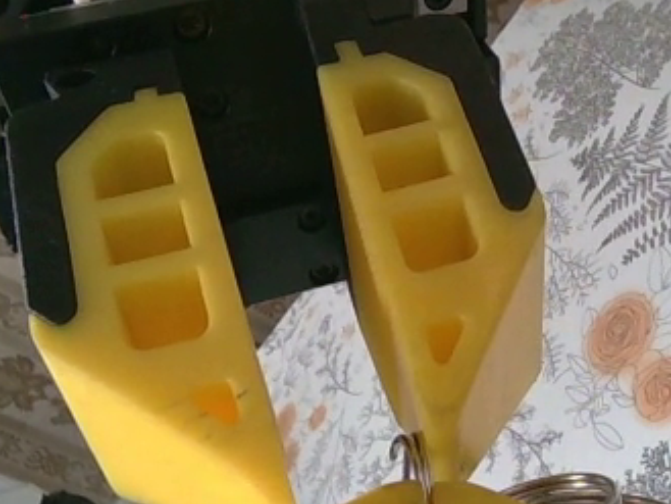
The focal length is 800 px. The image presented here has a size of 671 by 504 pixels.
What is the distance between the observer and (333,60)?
12.7 centimetres

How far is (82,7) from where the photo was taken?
13.8 cm

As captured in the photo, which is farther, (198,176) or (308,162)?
(308,162)

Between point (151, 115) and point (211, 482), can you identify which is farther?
point (151, 115)

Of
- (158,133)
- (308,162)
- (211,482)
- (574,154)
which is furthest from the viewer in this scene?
(574,154)

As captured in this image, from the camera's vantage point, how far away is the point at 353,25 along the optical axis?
130 millimetres

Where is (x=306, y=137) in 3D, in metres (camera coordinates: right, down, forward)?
(-0.005, -0.022, 0.154)

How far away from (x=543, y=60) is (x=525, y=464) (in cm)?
30.7

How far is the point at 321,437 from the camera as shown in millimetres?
552

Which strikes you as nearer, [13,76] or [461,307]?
[461,307]

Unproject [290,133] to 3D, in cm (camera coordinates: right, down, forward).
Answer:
(-0.8, -2.3, 15.2)

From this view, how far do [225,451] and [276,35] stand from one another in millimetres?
77

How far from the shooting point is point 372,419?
0.504 m

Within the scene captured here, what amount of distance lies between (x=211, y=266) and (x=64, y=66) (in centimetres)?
5.3

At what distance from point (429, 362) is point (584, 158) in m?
0.374

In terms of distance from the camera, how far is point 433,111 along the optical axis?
4.74 inches

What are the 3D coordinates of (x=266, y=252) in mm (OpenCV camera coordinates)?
(-14, 0, 166)

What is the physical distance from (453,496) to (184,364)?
0.120 feet

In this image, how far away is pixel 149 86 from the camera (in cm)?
12.8

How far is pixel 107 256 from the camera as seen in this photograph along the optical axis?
11.1cm

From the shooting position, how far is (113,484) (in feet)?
0.365

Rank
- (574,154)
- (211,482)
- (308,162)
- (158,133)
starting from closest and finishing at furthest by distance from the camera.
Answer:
(211,482) → (158,133) → (308,162) → (574,154)
